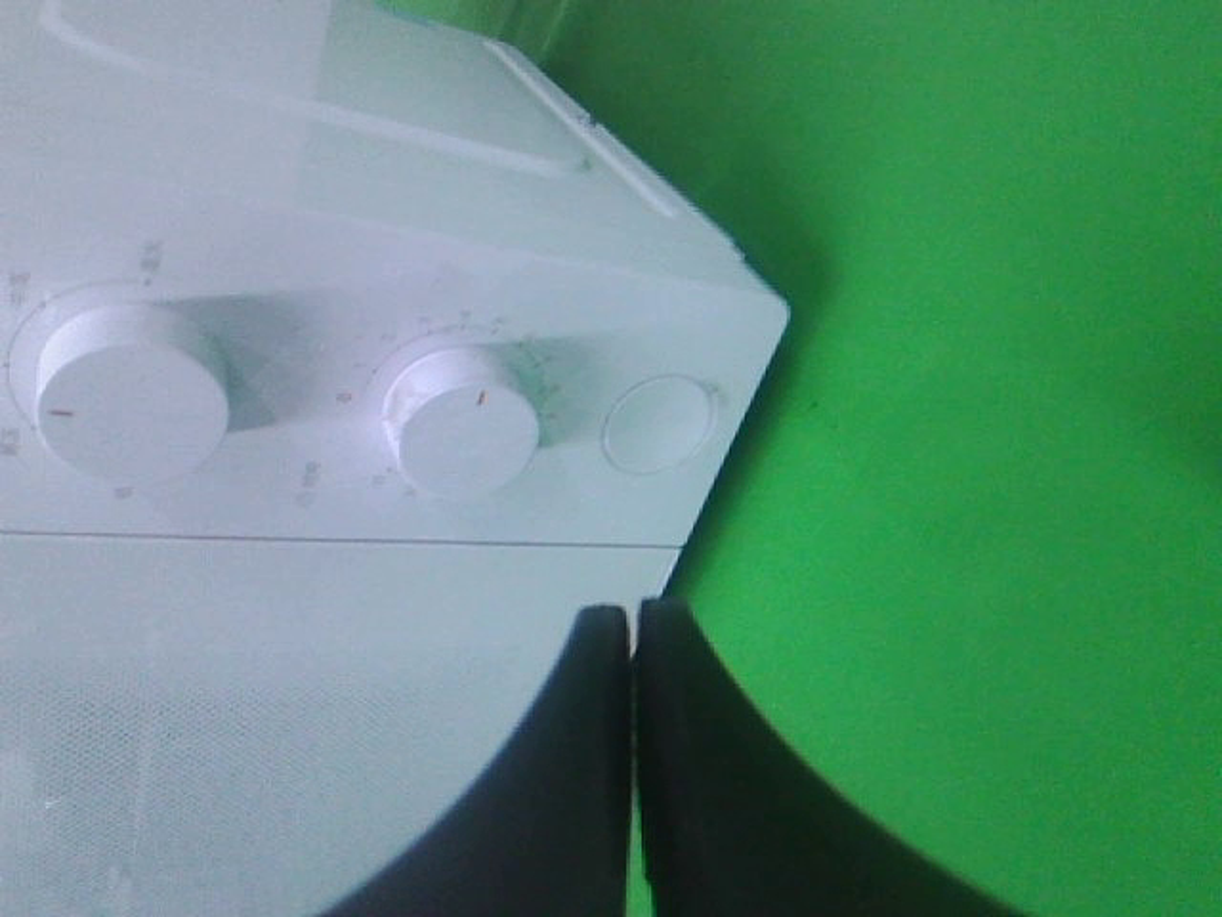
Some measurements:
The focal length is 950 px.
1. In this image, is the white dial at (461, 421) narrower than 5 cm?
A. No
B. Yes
B
